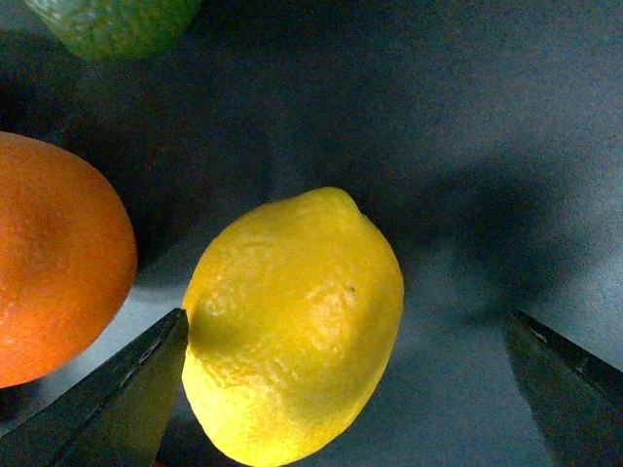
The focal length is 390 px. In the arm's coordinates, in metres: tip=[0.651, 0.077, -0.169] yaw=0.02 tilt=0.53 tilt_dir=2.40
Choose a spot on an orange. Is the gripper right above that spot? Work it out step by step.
Orange: at (50, 264)
Where the gripper would land: (342, 325)
Offset right in the picture ≈ -0.091 m
Offset up in the picture ≈ 0.010 m
Picture right, in the arm's axes = (cos(yaw), sin(yaw)) = (cos(0.02), sin(0.02)) = (1.000, 0.020)
Picture up, in the arm's axes = (-sin(yaw), cos(yaw)) = (-0.020, 1.000)
Move = offset right × picture right + offset up × picture up = -0.091 × (1.000, 0.020) + 0.010 × (-0.020, 1.000) = (-0.091, 0.008) m
New position = tip + move = (0.651, 0.077) + (-0.091, 0.008) = (0.560, 0.085) m
Distance to move = √((-0.091)² + 0.008²) = 0.091 m
Lined up (within 0.02 m)? 0.091 ≥ 0.02, so no
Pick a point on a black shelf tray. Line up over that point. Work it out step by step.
Black shelf tray: at (466, 147)
Where the gripper would land: (342, 325)
Offset right in the picture ≈ 0.026 m
Offset up in the picture ≈ 0.048 m
Picture right, in the arm's axes = (cos(yaw), sin(yaw)) = (cos(0.02), sin(0.02)) = (1.000, 0.020)
Picture up, in the arm's axes = (-sin(yaw), cos(yaw)) = (-0.020, 1.000)
Move = offset right × picture right + offset up × picture up = 0.026 × (1.000, 0.020) + 0.048 × (-0.020, 1.000) = (0.025, 0.049) m
New position = tip + move = (0.651, 0.077) + (0.025, 0.049) = (0.676, 0.126) m
Distance to move = √(0.025² + 0.049²) = 0.055 m
Lined up to begin with (within 0.02 m)? 0.055 ≥ 0.02, so no
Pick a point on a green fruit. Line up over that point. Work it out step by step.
Green fruit: at (108, 23)
Where the gripper would land: (342, 325)
Offset right in the picture ≈ -0.070 m
Offset up in the picture ≈ 0.080 m
Picture right, in the arm's axes = (cos(yaw), sin(yaw)) = (cos(0.02), sin(0.02)) = (1.000, 0.020)
Picture up, in the arm's axes = (-sin(yaw), cos(yaw)) = (-0.020, 1.000)
Move = offset right × picture right + offset up × picture up = -0.070 × (1.000, 0.020) + 0.080 × (-0.020, 1.000) = (-0.072, 0.079) m
New position = tip + move = (0.651, 0.077) + (-0.072, 0.079) = (0.579, 0.156) m
Distance to move = √((-0.072)² + 0.079²) = 0.107 m
Lined up to begin with (within 0.02 m)? 0.107 ≥ 0.02, so no
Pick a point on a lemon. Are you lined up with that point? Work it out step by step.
Lemon: at (291, 326)
Where the gripper would land: (342, 325)
Offset right in the picture ≈ -0.009 m
Offset up in the picture ≈ 0.002 m
Picture right, in the arm's axes = (cos(yaw), sin(yaw)) = (cos(0.02), sin(0.02)) = (1.000, 0.020)
Picture up, in the arm's axes = (-sin(yaw), cos(yaw)) = (-0.020, 1.000)
Move = offset right × picture right + offset up × picture up = -0.009 × (1.000, 0.020) + 0.002 × (-0.020, 1.000) = (-0.009, 0.002) m
New position = tip + move = (0.651, 0.077) + (-0.009, 0.002) = (0.642, 0.079) m
Distance to move = √((-0.009)² + 0.002²) = 0.009 m
Lined up (within 0.02 m)? 0.009 < 0.02, so yes
